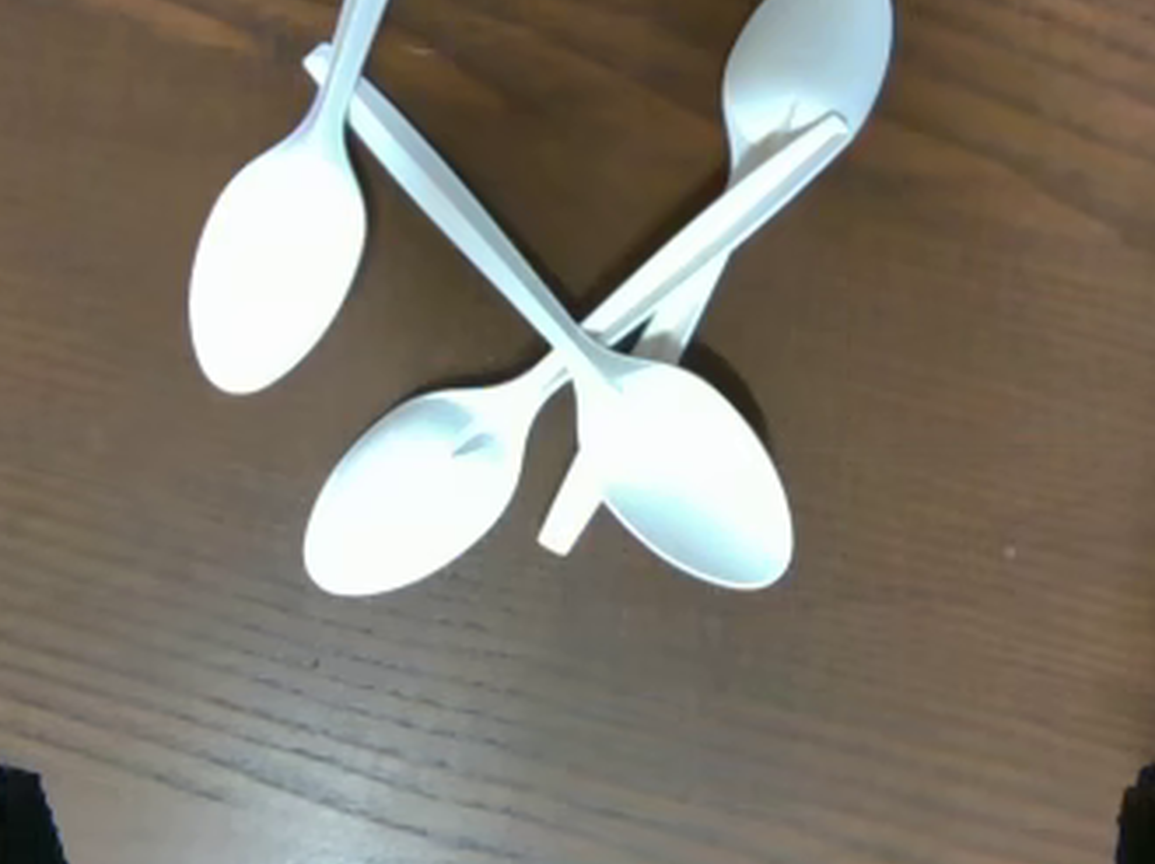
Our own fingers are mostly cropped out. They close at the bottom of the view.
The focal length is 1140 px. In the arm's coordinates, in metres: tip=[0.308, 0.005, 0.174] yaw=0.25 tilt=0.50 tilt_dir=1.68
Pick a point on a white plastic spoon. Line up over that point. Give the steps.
White plastic spoon: pixel (414, 498)
Going straight down, the gripper lands at: (509, 595)
Error right in the image ≈ -0.024 m
Error up in the image ≈ 0.025 m
Image right, in the arm's axes = (cos(yaw), sin(yaw)) = (cos(0.25), sin(0.25)) = (0.969, 0.247)
Image up, in the arm's axes = (-sin(yaw), cos(yaw)) = (-0.247, 0.969)
Move = error right * image right + error up * image up = -0.024 * (0.969, 0.247) + 0.025 * (-0.247, 0.969) = (-0.029, 0.018) m
Goal = tip + move = (0.308, 0.005) + (-0.029, 0.018) = (0.279, 0.023) m
Length of the move = sqrt((-0.029)^2 + 0.018^2) = 0.034 m
Lined up to begin with (within 0.02 m)? 0.034 >= 0.02, so no
